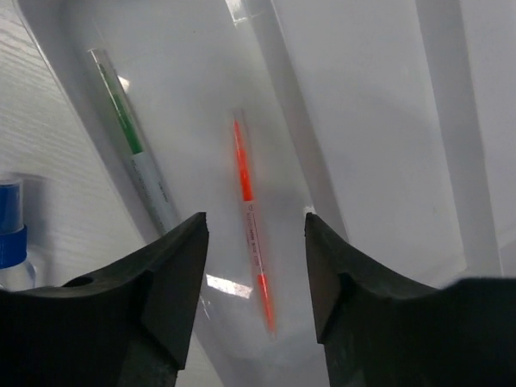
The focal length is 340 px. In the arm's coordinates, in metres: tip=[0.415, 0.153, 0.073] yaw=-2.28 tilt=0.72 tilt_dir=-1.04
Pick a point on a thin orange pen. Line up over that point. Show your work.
Thin orange pen: at (252, 218)
Where the gripper would land: (235, 193)
Gap right in the picture ≈ 0.010 m
Gap up in the picture ≈ -0.016 m
Picture right, in the arm's axes = (cos(yaw), sin(yaw)) = (cos(-2.28), sin(-2.28)) = (-0.651, -0.759)
Picture up, in the arm's axes = (-sin(yaw), cos(yaw)) = (0.759, -0.651)
Move = gap right × picture right + gap up × picture up = 0.010 × (-0.651, -0.759) + (-0.016) × (0.759, -0.651) = (-0.019, 0.003) m
Target = tip + move = (0.415, 0.153) + (-0.019, 0.003) = (0.396, 0.156) m
Distance to move = √((-0.019)² + 0.003²) = 0.019 m
Lined up before the move (within 0.02 m)? 0.019 < 0.02, so yes
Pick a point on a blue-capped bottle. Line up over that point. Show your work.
Blue-capped bottle: at (9, 270)
Where the gripper would land: (235, 193)
Gap right in the picture ≈ -0.111 m
Gap up in the picture ≈ -0.026 m
Picture right, in the arm's axes = (cos(yaw), sin(yaw)) = (cos(-2.28), sin(-2.28)) = (-0.651, -0.759)
Picture up, in the arm's axes = (-sin(yaw), cos(yaw)) = (0.759, -0.651)
Move = gap right × picture right + gap up × picture up = -0.111 × (-0.651, -0.759) + (-0.026) × (0.759, -0.651) = (0.053, 0.101) m
Target = tip + move = (0.415, 0.153) + (0.053, 0.101) = (0.468, 0.254) m
Distance to move = √(0.053² + 0.101²) = 0.114 m
Lined up before the move (within 0.02 m)? 0.114 ≥ 0.02, so no
